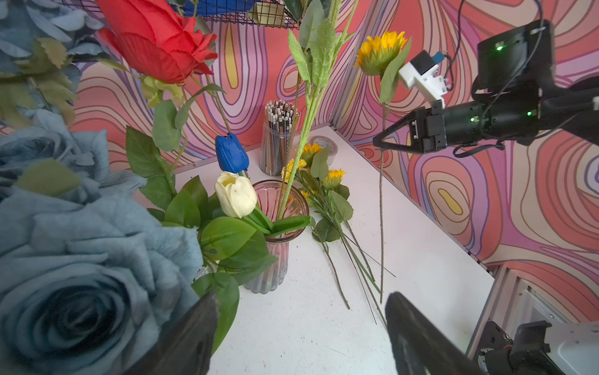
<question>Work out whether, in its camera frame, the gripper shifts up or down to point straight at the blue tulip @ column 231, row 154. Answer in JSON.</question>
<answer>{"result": "up"}</answer>
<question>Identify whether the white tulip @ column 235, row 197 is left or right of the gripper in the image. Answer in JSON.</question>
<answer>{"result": "left"}</answer>
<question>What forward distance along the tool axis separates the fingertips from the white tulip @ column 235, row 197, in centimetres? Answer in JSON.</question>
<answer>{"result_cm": 9.3}</answer>
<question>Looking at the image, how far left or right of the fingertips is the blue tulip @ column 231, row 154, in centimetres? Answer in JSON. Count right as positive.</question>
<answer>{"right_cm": -7.4}</answer>
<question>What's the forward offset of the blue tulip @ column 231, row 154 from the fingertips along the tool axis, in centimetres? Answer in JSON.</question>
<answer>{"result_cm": 15.3}</answer>
